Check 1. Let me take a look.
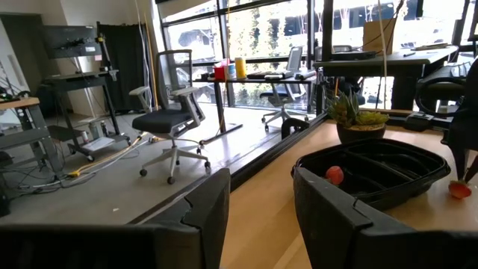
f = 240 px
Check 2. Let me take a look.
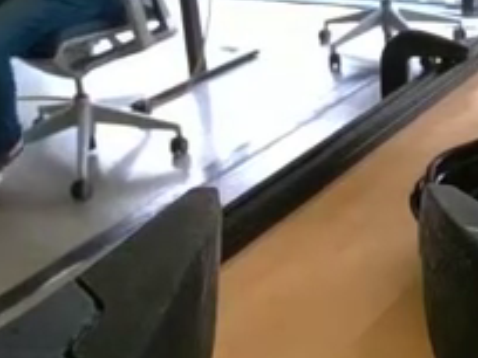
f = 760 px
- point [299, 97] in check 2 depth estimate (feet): 10
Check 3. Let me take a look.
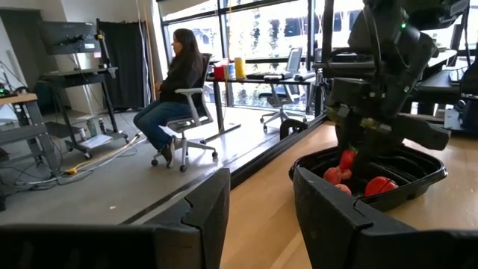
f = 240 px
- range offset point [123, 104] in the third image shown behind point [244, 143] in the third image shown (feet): 3
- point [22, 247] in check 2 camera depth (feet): 7
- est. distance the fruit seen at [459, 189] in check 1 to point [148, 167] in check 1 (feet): 8
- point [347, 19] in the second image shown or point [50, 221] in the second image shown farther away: point [347, 19] in the second image shown
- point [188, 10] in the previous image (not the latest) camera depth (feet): 10
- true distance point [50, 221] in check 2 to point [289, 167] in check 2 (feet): 6
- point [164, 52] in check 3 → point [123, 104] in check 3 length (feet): 4
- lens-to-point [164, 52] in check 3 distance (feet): 13
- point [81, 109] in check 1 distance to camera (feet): 13
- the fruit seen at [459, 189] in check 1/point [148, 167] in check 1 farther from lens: point [148, 167] in check 1
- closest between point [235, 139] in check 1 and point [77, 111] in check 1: point [235, 139] in check 1
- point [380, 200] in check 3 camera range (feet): 1
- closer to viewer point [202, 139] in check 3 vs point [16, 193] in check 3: point [16, 193] in check 3
